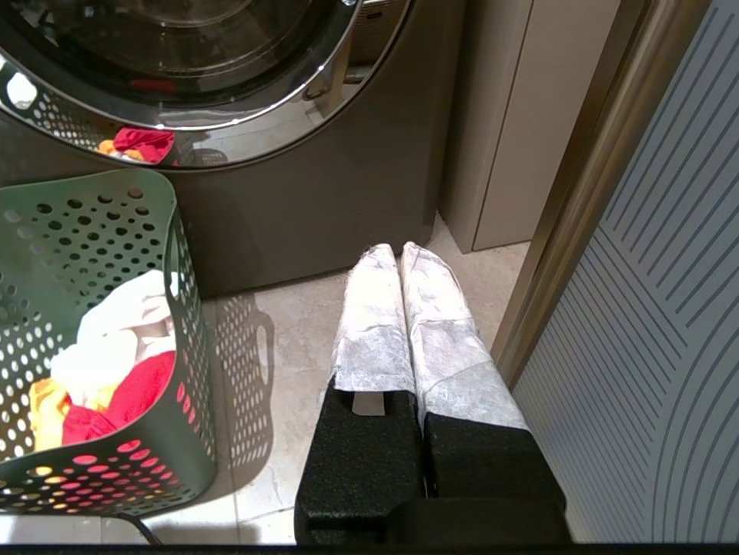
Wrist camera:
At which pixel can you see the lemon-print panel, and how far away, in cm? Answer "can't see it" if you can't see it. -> can't see it
How distant is point (111, 88) from the ribbed grey-blue sliding panel at (710, 307) in cm? Answer "can't see it" if you can't see it. -> 60.7
